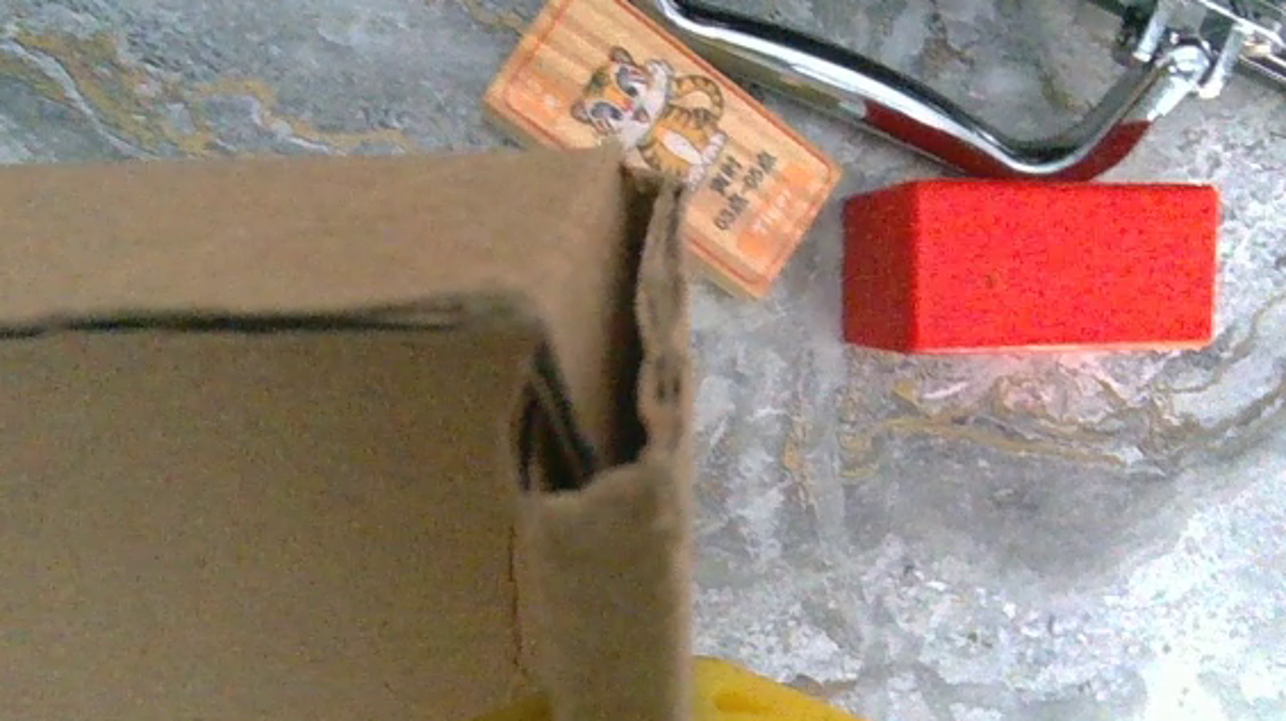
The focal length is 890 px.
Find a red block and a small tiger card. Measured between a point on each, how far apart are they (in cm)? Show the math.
Red block: at (959, 264), depth ≈ 15.0 cm
Small tiger card: at (595, 76), depth ≈ 15.1 cm
Offset in the image plane ≈ 7.0 cm
Depth offset = 15.1 − 15.0 = 0.1 cm
Distance = √(offset in the image plane² + depth offset²) = √(7.0² + 0.1²) = 7.0 cm
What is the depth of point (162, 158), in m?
0.153
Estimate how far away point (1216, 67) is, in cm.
15.4
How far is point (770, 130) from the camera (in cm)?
15.8
